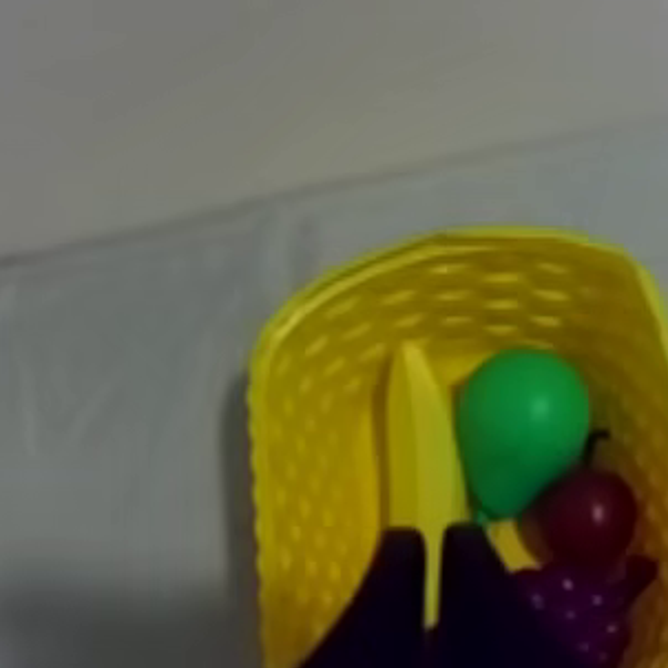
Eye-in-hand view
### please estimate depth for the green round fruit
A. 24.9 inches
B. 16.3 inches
B. 16.3 inches

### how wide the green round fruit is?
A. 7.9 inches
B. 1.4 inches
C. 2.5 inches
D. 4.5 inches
C. 2.5 inches

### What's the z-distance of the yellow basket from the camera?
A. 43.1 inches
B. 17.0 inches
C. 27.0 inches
B. 17.0 inches

